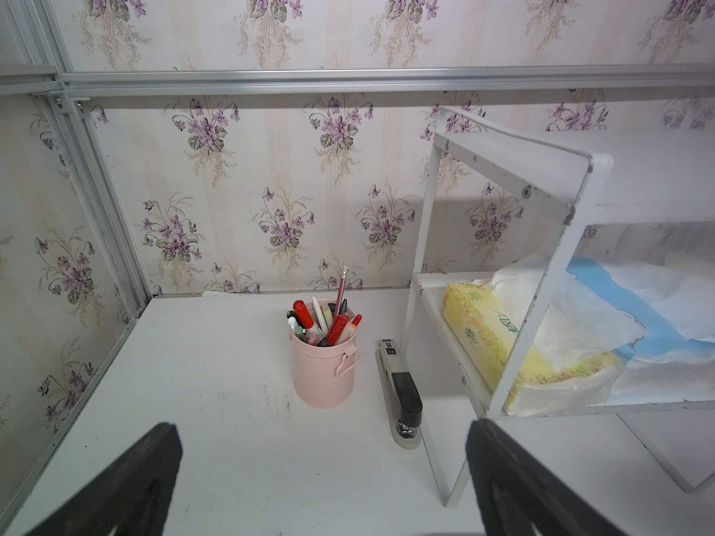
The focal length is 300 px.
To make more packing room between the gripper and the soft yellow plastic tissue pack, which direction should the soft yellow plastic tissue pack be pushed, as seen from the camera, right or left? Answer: right
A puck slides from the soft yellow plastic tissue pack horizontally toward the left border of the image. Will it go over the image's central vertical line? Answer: yes
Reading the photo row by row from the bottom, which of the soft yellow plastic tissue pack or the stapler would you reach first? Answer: the stapler
